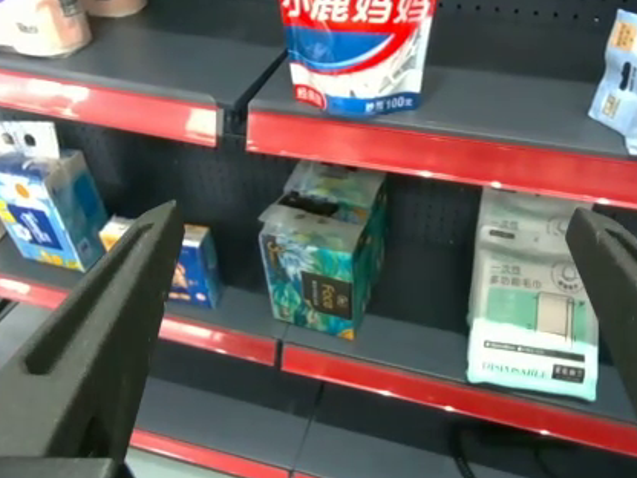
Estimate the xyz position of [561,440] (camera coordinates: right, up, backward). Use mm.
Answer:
(488, -404, -985)

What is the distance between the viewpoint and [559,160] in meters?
0.436

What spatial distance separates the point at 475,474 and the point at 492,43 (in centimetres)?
77.1

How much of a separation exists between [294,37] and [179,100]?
0.131 meters

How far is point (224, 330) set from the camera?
2.516 ft

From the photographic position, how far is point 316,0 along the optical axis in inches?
17.39

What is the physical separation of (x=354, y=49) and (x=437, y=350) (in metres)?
0.463

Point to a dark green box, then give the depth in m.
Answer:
(322, 253), 0.646 m

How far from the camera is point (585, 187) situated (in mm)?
436

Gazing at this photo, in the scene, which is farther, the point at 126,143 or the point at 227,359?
the point at 227,359

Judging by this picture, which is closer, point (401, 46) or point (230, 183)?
point (401, 46)

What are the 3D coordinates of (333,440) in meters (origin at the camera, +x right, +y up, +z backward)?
(0.031, -0.396, -0.989)

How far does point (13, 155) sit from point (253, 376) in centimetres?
60.8

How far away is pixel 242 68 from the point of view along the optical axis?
554 millimetres

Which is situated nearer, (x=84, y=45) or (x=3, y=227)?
(x=84, y=45)

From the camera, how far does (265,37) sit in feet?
2.025

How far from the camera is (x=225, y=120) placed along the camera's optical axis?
1.649 feet

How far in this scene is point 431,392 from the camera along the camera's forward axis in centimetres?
70.2
